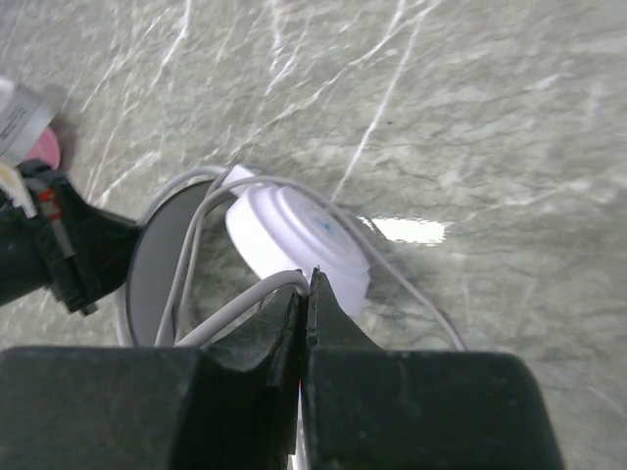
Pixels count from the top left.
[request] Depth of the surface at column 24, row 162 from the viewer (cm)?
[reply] Roughly 25.7 cm
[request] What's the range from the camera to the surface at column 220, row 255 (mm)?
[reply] Roughly 332 mm
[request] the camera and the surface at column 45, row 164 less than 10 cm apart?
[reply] No
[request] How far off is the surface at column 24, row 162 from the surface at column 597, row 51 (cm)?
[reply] Roughly 36.6 cm
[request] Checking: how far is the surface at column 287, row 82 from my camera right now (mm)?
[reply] Roughly 323 mm
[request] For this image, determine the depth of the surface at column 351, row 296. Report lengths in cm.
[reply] Roughly 23.0 cm
